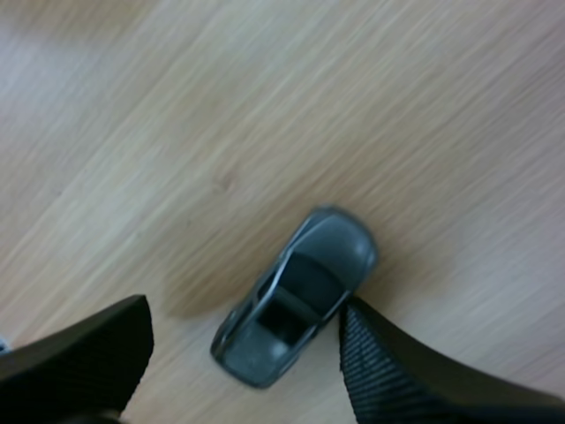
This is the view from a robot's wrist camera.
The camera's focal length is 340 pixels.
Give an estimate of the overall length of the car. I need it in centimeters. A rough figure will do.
approx. 7 centimetres

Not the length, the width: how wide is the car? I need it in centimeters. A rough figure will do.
approx. 3 centimetres

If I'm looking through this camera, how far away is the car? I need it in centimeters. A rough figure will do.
approx. 11 centimetres

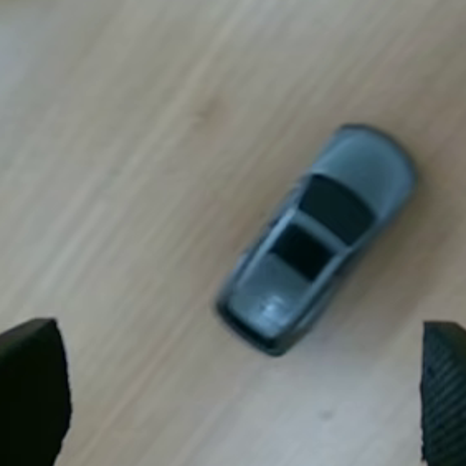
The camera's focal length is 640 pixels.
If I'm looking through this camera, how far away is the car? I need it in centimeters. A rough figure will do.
approx. 17 centimetres

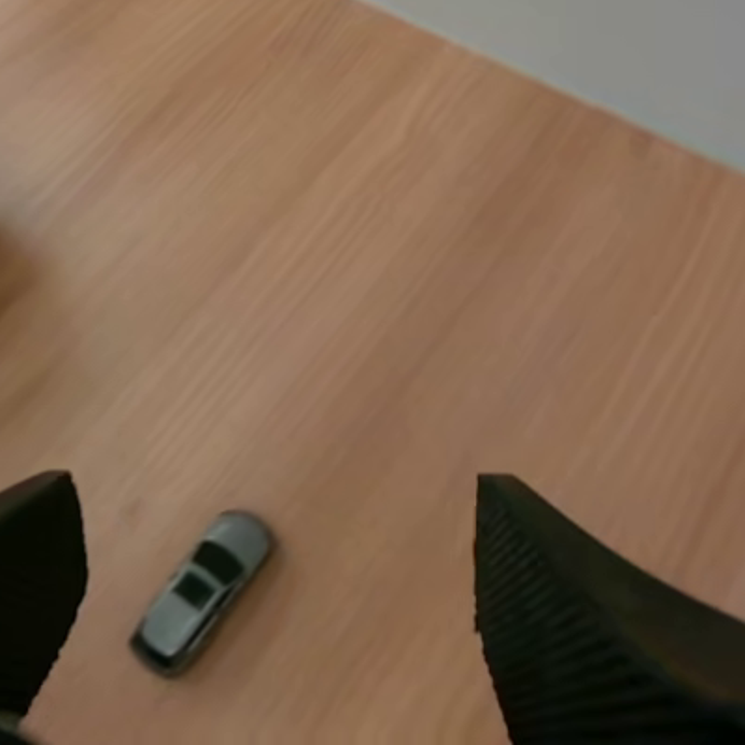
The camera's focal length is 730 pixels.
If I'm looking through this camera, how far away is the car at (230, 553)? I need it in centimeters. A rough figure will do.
approx. 29 centimetres

